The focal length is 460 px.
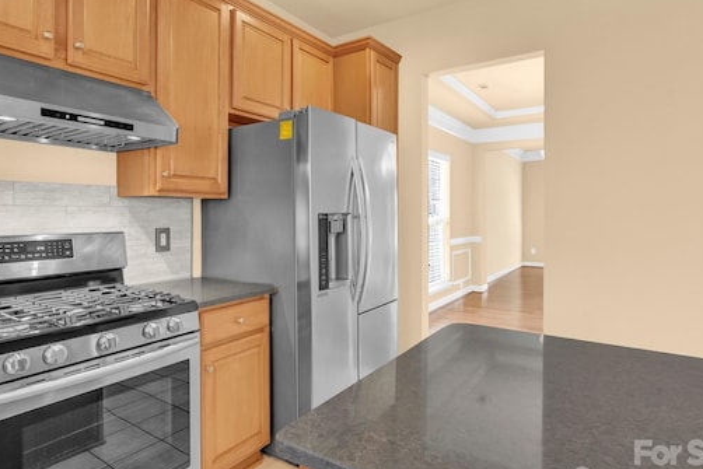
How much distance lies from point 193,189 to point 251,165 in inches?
13.3

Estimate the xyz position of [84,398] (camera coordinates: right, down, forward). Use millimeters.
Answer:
(-892, 546, 1492)

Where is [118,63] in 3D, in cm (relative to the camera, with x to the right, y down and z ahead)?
(-102, -75, 192)

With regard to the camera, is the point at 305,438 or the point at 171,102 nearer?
the point at 305,438

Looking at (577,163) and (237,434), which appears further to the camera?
(577,163)

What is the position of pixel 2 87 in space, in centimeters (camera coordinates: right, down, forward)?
(-121, -51, 151)

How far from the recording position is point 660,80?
2.62m

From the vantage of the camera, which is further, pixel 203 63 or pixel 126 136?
pixel 203 63

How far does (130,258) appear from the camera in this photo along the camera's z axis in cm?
230

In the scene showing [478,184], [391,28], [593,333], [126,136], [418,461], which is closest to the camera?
[418,461]

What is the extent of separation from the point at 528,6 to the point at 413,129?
3.55 feet

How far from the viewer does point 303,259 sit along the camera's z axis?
2290mm

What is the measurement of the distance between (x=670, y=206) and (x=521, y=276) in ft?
23.1

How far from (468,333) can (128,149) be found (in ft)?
5.84

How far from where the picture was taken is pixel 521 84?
5.30m

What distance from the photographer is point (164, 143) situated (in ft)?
6.70

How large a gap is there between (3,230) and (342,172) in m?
1.58

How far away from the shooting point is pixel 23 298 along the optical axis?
1767 mm

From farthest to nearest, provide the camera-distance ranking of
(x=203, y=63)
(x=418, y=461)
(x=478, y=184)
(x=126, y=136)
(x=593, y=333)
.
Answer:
(x=478, y=184) → (x=593, y=333) → (x=203, y=63) → (x=126, y=136) → (x=418, y=461)

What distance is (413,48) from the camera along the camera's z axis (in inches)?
135

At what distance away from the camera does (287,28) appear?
9.26ft

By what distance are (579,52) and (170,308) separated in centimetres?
275

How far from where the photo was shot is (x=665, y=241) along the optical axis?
263 centimetres
